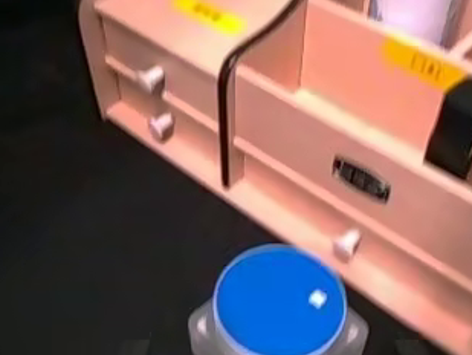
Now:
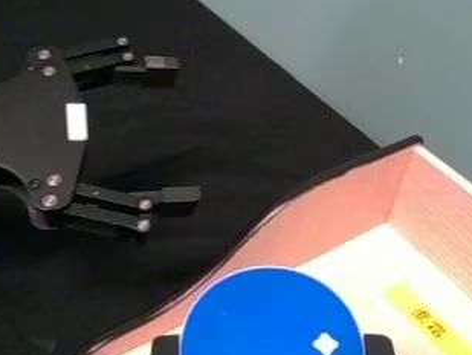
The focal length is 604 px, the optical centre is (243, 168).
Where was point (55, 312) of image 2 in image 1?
[48, 53]
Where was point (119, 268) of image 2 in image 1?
hidden
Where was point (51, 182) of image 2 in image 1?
out of view
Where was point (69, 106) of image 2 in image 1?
out of view
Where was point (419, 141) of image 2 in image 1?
out of view
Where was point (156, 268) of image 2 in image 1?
hidden
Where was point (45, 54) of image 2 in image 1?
out of view
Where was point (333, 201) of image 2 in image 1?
out of view
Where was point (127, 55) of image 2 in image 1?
out of view
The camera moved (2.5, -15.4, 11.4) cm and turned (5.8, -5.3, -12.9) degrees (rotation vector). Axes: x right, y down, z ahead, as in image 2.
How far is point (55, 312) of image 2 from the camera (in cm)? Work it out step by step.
In image 1: (48, 53)
Lens distortion: small
Without the rotation = (48, 53) rotated by (-5.8, 5.3, 12.9) degrees = (133, 84)
Parallax in y = 84 − 312 = -228 px
Pixels from centre = 84 − 168 = -84 px
Depth = (focal length × move down − pixels from centre × move ahead) ÷ parallax = (604 × (-15.4) − (-84) × 11.4) ÷ (-228) = (-9301.6 − (-957.6)) ÷ (-228) = -8344 ÷ (-228) = 36.6 cm
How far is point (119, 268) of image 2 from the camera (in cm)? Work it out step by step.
In image 1: hidden, so can't triangulate
Estimated depth ≈ 39.3 cm
